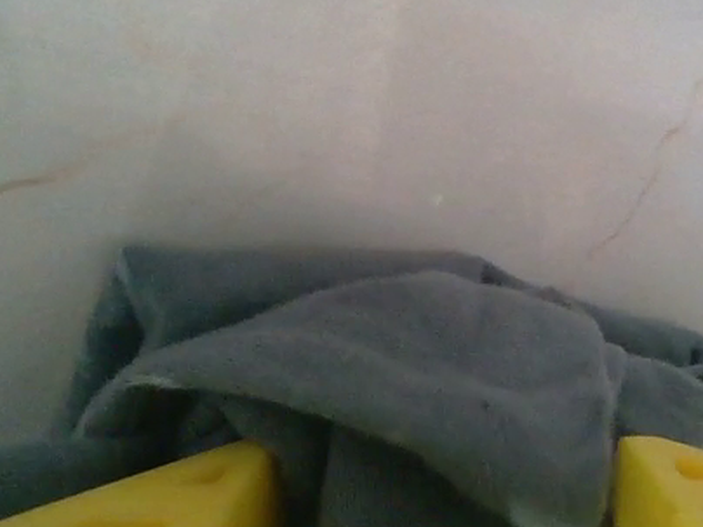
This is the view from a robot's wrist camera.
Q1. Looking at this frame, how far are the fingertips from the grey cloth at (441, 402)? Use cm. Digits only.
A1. 1.2

